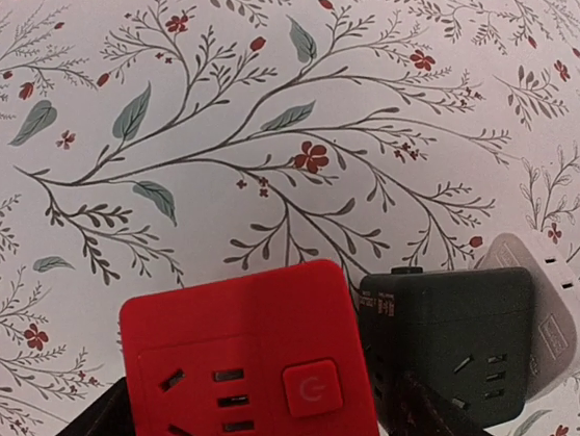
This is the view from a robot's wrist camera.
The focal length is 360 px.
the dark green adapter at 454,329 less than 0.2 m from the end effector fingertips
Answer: Yes.
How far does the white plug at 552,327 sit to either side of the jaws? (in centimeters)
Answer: 9.8 to the right
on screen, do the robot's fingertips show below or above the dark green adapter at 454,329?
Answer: Below.
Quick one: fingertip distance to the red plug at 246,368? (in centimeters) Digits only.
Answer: 2.5
